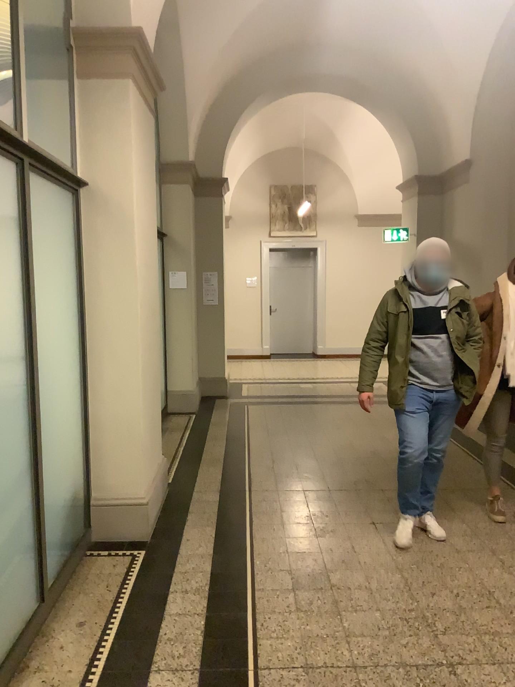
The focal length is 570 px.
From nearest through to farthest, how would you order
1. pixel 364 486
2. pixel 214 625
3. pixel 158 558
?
pixel 214 625
pixel 158 558
pixel 364 486

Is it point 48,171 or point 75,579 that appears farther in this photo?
point 75,579

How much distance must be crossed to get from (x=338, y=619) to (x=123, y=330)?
203 centimetres

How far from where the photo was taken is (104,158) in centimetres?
341

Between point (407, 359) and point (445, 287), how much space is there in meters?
0.50

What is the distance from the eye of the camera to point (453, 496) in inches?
167

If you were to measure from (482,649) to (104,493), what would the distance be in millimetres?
2247

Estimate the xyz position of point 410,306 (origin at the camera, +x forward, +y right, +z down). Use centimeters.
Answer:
(342, 92, -18)

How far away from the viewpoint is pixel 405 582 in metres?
3.02

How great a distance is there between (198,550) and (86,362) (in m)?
1.31

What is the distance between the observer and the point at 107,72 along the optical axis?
11.0 feet

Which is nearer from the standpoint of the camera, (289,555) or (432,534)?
(289,555)

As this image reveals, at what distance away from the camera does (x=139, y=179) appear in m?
3.62

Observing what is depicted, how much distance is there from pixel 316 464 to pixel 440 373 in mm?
1877

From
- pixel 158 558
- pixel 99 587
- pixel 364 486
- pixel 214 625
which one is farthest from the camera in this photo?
pixel 364 486

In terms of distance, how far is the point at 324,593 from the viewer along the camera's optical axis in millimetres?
2912

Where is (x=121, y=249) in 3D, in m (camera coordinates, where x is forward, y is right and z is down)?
(3.52, -0.84, -0.53)

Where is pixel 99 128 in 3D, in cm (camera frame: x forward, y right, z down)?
(338, -93, -123)

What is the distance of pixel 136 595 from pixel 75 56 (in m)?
3.00

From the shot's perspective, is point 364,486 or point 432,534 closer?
point 432,534

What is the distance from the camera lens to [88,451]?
3.55 m

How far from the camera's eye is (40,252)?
2980mm

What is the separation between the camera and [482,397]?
11.2 ft
